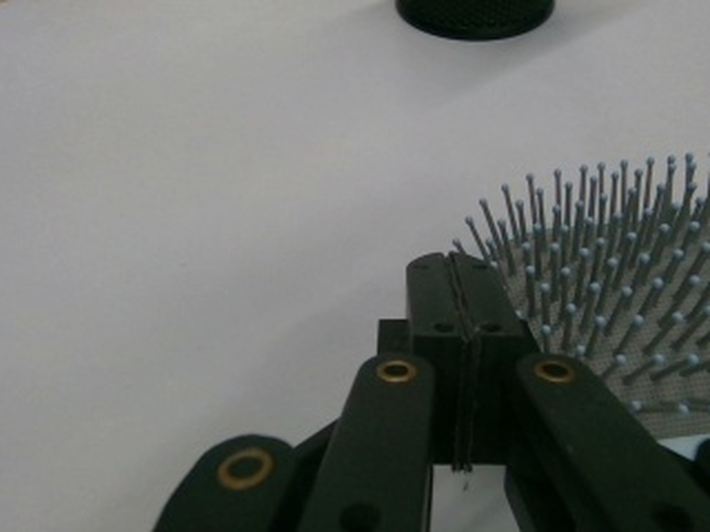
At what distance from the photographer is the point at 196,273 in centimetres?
15.7

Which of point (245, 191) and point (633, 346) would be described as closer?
point (633, 346)

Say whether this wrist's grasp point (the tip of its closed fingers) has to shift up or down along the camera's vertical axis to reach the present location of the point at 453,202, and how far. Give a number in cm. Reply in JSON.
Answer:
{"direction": "up", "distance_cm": 2.9}

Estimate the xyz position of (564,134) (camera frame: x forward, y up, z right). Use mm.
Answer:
(181, 52, 82)

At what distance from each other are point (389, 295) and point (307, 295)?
2.5 cm

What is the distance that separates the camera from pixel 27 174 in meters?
0.197

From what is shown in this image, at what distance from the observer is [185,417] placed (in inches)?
5.05

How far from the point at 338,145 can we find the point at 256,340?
8.7 centimetres

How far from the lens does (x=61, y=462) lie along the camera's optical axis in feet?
0.410

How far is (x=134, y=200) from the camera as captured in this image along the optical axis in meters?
0.181

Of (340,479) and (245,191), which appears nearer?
(340,479)

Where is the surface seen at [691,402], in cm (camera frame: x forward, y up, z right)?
(8.6, -2.6, 6.4)

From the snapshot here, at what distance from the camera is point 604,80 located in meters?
0.200

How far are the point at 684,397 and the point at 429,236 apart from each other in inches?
3.43

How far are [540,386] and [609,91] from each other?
7.11 inches

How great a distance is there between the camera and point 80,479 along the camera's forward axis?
12.2cm

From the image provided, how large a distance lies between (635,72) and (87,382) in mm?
239

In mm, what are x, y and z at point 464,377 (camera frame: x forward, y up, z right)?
(75, -18, 17)

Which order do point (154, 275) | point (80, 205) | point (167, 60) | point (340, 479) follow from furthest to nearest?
point (167, 60)
point (80, 205)
point (154, 275)
point (340, 479)

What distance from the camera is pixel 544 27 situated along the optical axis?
9.10 inches

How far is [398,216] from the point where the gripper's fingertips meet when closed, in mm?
57

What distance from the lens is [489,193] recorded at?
0.543 ft

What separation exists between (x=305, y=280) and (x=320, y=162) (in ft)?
0.180

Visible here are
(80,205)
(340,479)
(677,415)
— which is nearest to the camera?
(340,479)

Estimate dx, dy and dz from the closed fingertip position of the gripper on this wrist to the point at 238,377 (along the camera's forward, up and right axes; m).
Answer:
(0.021, -0.023, -0.051)

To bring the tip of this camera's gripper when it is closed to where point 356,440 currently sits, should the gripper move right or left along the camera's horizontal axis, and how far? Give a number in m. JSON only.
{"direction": "left", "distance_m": 0.020}
